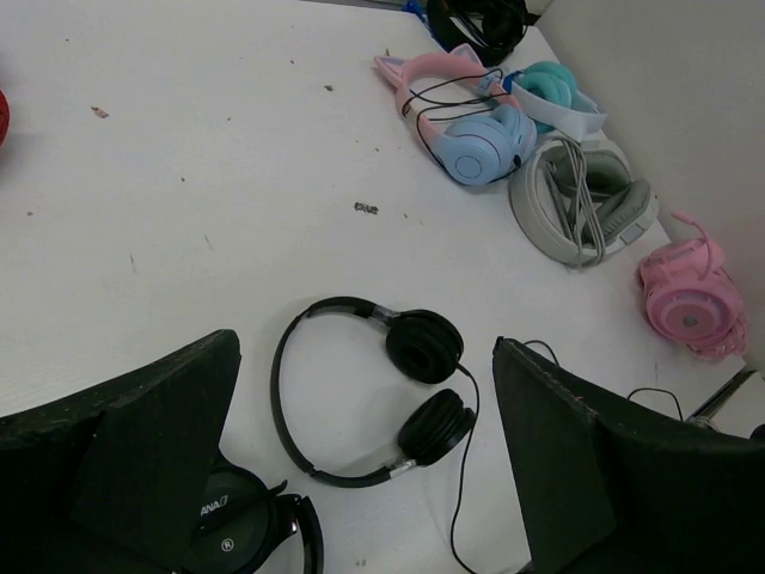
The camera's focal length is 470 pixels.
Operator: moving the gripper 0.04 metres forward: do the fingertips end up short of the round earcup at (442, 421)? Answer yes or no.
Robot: Yes
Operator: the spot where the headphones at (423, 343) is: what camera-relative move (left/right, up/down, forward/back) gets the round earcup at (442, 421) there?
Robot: Left: 0.013 metres; up: 0.061 metres; forward: 0.030 metres
